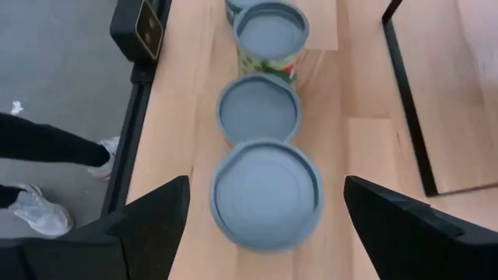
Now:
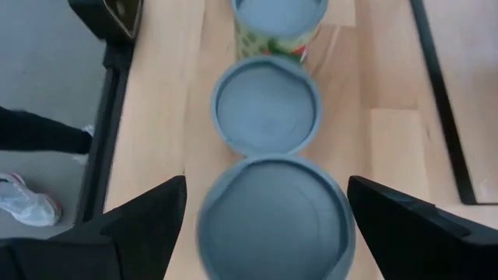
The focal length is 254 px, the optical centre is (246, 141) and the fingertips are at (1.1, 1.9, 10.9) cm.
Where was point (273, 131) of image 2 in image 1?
[264, 130]
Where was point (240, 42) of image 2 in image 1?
[241, 63]
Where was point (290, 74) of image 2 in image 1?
[278, 87]
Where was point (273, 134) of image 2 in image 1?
[266, 134]
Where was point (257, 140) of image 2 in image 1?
[251, 137]
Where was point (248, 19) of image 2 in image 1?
[246, 45]
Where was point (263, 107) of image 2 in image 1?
[256, 112]
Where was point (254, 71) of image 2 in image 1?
[250, 84]
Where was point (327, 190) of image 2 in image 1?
[307, 170]
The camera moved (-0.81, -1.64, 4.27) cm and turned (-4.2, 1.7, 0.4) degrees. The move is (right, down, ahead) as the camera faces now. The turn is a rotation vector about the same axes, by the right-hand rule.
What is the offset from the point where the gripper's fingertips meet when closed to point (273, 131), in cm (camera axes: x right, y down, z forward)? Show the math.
Same point in image 1: (264, 130)
Lens distortion: small
With the camera's turn undone = (264, 130) rotated by (4.2, -1.7, -0.4) degrees = (256, 111)
Shift in y = 111 - 131 = -20 px
Pixels from centre = 111 - 141 = -30 px
Depth = (focal length * move down - pixels from centre * move ahead) / shift = (254 * (-1.64) - (-30) * 4.27) / (-20) = (-416.56 - (-128.1)) / (-20) = -288.46 / (-20) = 14.4 cm
Right of the camera = (x - centre x) * depth / focal length = (273 - 246) * 14.4 / 254 = 1.5 cm
Down from the camera = (y - centre y) * depth / focal length = (131 - 141) * 14.4 / 254 = -0.6 cm
From the fingertips = (right, down, depth) - fingertips = (1.5, -0.6, 14.4) - (1.1, 1.9, 10.9) = (0.4, -2.5, 3.5) cm
Is that point where the fingertips would close? no
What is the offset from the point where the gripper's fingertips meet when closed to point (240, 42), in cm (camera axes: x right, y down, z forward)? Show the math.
Same point in image 1: (241, 63)
Lens distortion: small
With the camera's turn undone = (241, 63) rotated by (4.2, -1.7, -0.4) degrees = (233, 42)
Shift in x = 233 - 240 = -7 px, too small to triangulate
Estimated depth ≈ 18.2 cm
Right of the camera = (x - centre x) * depth / focal length = (240 - 246) * 18.2 / 254 = -0.4 cm
Down from the camera = (y - centre y) * depth / focal length = (42 - 141) * 18.2 / 254 = -7.1 cm
From the fingertips = (right, down, depth) - fingertips = (-0.4, -7.1, 18.2) - (1.1, 1.9, 10.9) = (-1.5, -9.0, 7.3) cm
Is that point where the fingertips would close? no
